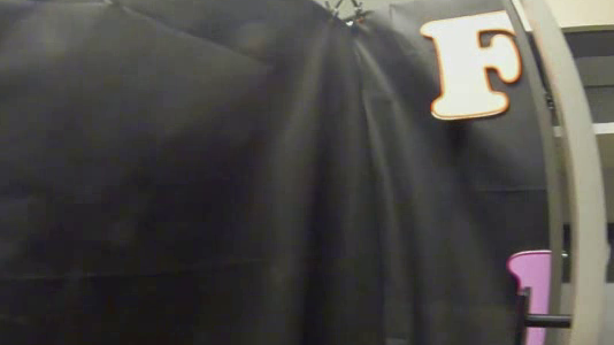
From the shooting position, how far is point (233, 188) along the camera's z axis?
0.49 m

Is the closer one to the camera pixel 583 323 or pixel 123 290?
pixel 583 323

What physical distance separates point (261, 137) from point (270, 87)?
108mm

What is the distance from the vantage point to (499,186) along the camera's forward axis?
62.4 centimetres

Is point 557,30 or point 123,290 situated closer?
point 557,30

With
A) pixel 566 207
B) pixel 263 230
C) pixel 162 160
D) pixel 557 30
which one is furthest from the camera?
pixel 263 230

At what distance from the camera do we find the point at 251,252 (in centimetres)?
49.3

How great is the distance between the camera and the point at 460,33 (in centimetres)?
71.0

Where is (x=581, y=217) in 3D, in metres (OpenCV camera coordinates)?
(0.134, 0.018, 0.142)

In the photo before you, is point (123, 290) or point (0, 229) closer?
point (0, 229)

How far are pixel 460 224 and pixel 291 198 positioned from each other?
0.34 metres

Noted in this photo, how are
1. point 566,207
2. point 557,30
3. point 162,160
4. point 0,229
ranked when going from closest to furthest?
point 557,30 < point 0,229 < point 566,207 < point 162,160

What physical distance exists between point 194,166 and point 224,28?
0.873 feet

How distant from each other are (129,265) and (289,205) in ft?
0.95

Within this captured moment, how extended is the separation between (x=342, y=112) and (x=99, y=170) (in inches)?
21.45

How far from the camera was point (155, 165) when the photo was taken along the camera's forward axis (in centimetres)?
39.5

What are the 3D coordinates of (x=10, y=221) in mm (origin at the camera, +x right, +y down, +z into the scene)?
(-265, 35, 248)

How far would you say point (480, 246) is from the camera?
2.090 feet

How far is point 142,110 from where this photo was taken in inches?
15.42

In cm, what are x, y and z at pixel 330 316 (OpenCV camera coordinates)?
(4.4, 29.4, 61.3)

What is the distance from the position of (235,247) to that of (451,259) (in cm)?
44.3

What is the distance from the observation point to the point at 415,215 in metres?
0.74

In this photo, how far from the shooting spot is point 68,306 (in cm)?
27.3
